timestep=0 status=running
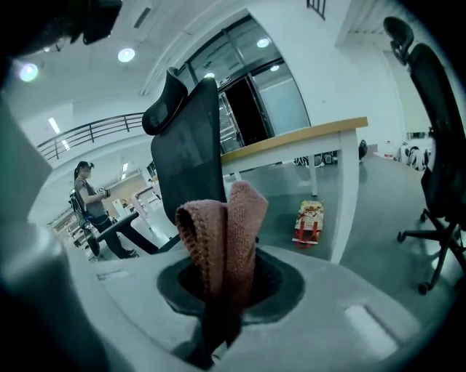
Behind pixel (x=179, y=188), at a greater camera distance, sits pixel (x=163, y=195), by 9.5 centimetres.
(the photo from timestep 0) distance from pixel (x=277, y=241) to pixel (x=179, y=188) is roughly 81.5 centimetres
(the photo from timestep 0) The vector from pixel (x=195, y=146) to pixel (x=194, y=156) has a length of 3.0 centimetres.
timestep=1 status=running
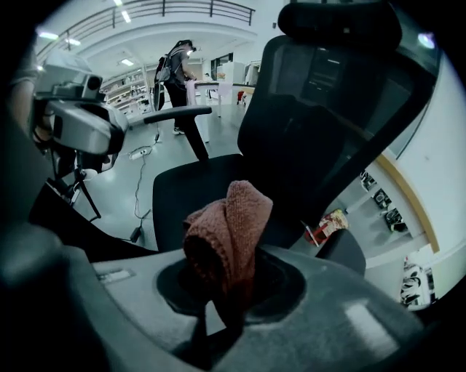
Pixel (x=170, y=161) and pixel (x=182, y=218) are 109.5 centimetres apart.
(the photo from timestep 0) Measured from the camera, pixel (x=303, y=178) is 158.9 centimetres away.
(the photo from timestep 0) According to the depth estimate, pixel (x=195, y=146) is 31.4 centimetres from the camera.
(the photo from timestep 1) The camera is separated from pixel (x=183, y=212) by 34.5 centimetres.
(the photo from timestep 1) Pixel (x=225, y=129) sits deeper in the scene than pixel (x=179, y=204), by 143.6 centimetres.
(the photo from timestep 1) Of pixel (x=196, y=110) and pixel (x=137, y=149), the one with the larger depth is pixel (x=137, y=149).
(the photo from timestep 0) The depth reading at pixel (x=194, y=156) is 32.4 centimetres.
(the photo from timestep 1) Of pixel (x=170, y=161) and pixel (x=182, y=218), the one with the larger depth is pixel (x=170, y=161).
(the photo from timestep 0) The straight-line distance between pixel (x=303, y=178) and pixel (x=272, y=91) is 220.9 centimetres.
